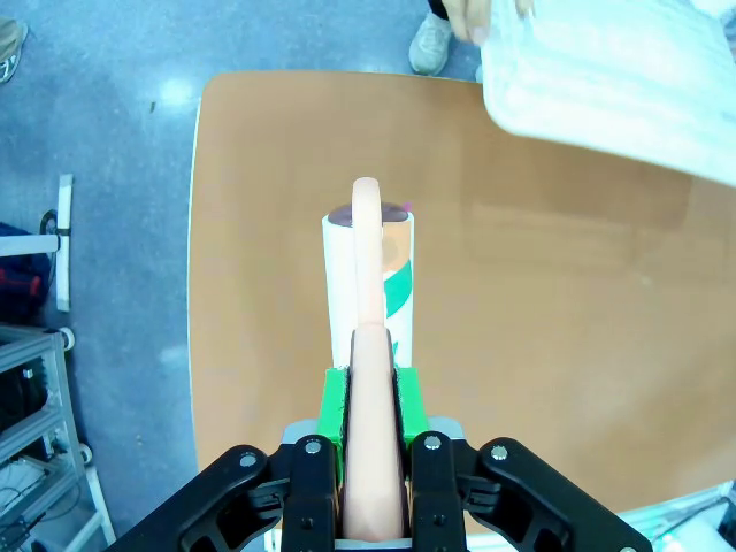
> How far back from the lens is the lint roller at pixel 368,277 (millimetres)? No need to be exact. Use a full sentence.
The range from the camera to the lint roller at pixel 368,277 is 159 millimeters.
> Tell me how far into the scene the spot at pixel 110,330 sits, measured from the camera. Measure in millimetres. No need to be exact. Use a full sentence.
Relative to the camera, the spot at pixel 110,330 sits at a depth of 1392 millimeters.
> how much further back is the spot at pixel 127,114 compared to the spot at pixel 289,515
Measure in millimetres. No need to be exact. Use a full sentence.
The extra depth of the spot at pixel 127,114 over the spot at pixel 289,515 is 1224 millimeters.
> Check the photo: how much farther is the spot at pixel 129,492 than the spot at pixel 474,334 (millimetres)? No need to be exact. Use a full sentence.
With the spot at pixel 474,334 set to zero depth, the spot at pixel 129,492 sits at 991 millimeters.
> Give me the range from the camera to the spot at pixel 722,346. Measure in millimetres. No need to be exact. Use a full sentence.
From where the picture was taken, the spot at pixel 722,346 is about 486 millimeters away.
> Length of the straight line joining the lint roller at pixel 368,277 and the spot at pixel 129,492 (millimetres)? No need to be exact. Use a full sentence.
The real-world distance between the lint roller at pixel 368,277 and the spot at pixel 129,492 is approximately 1915 millimeters.
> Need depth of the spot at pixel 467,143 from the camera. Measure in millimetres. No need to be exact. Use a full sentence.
Along the camera's viewing axis, the spot at pixel 467,143 is 451 millimeters out.
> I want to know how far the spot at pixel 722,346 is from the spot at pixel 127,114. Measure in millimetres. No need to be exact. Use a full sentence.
The straight-line distance between the spot at pixel 722,346 and the spot at pixel 127,114 is 1838 millimeters.
